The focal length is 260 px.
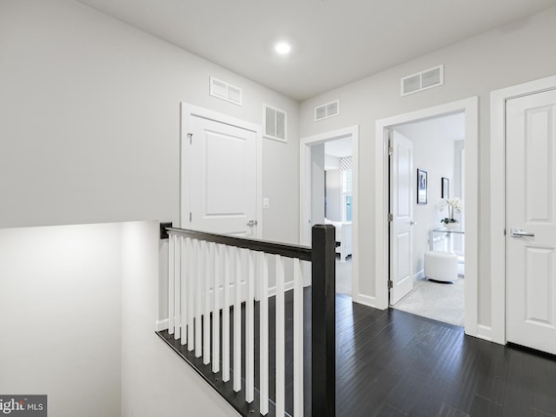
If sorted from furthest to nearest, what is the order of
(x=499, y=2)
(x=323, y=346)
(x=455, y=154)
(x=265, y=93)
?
(x=455, y=154)
(x=265, y=93)
(x=499, y=2)
(x=323, y=346)

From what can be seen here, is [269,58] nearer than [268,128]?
Yes

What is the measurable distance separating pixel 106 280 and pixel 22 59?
2.18m

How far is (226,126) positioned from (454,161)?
18.3 ft

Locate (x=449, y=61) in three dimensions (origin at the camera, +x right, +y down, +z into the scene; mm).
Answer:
(1684, -1446, 2484)

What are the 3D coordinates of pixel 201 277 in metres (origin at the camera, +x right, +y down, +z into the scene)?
(-0.55, 0.51, 1.97)

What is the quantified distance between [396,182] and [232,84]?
229 centimetres

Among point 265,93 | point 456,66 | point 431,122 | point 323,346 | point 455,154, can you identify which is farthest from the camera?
point 455,154

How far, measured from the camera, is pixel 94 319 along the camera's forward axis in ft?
9.84

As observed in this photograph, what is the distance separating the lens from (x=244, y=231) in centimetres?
325

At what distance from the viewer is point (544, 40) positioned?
1.97 metres

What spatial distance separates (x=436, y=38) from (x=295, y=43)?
1.32 m

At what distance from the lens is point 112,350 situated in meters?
3.14

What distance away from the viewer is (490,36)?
223 centimetres

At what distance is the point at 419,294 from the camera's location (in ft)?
11.4

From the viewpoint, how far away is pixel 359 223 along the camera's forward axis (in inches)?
127

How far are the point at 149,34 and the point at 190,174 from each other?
1.31 m

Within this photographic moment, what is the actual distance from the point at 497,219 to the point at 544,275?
0.54 m

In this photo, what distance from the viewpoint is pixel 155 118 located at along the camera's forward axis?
2527 millimetres

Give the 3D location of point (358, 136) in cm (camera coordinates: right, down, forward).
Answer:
(102, -91, 324)

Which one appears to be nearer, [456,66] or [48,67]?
[48,67]

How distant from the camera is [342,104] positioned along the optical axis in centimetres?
340

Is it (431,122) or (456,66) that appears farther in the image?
(431,122)
